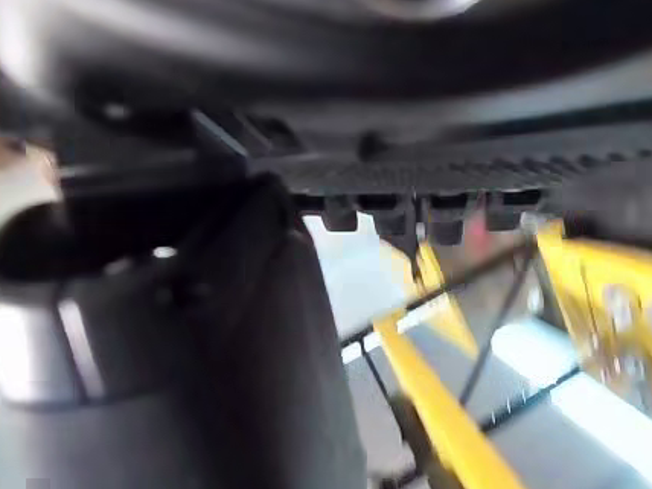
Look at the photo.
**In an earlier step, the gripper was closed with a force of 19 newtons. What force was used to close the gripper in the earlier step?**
The gripper was closed with a force of 19 newtons.

**How distant is the point at (x=105, y=96) from the point at (x=124, y=469) in millimeters?**
approx 41 millimetres

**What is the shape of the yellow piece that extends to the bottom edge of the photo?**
It is a long, narrow, straight strip.

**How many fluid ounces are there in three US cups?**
There are 24 US fluid ounces in three US cups.

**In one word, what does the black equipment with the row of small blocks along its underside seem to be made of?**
Plastic

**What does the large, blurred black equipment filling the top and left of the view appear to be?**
Part of the robot or gripper

